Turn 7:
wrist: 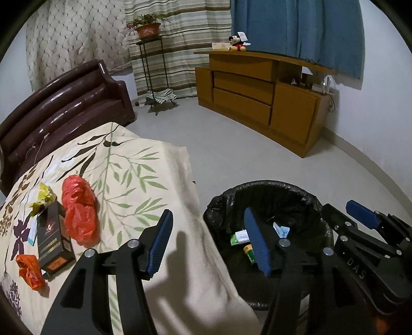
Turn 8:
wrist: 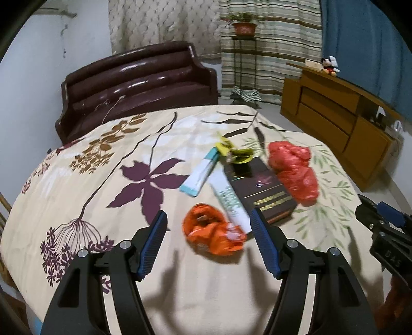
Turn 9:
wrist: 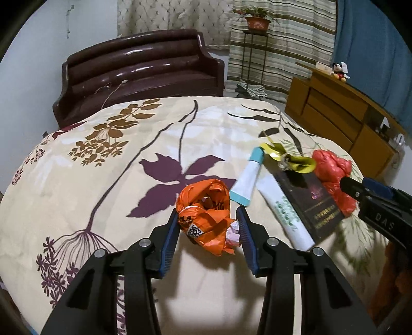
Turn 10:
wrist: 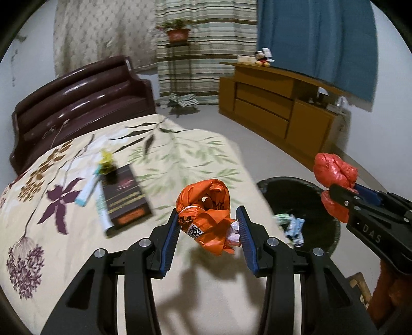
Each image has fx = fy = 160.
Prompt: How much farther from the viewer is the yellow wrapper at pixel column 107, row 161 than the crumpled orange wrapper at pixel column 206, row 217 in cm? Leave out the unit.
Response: 9

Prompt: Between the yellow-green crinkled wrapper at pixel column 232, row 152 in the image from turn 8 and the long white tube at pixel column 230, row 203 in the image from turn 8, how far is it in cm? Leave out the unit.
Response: 6

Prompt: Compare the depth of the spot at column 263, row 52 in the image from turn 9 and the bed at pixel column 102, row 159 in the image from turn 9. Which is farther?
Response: spot at column 263, row 52 in the image from turn 9

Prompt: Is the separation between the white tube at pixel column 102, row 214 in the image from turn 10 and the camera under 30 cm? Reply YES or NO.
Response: YES

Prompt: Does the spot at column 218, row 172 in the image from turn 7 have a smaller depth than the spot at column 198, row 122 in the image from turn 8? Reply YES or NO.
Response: NO

